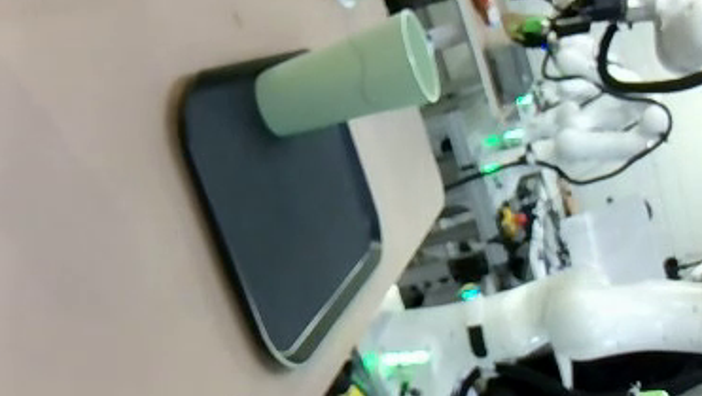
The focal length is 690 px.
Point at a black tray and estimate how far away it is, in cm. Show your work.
Pixel: (286, 201)
Opposite edges: (236, 64), (334, 323)
Span in pixels = sqrt((334 - 236)^2 + (323 - 64)^2) = 277 px
True span: about 26.3 cm
Depth = focal length * true span / span in pixels = 690 * 26.3 / 277 = 65.5 cm
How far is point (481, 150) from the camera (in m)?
2.67
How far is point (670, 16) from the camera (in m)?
1.00
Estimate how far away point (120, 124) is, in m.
0.45
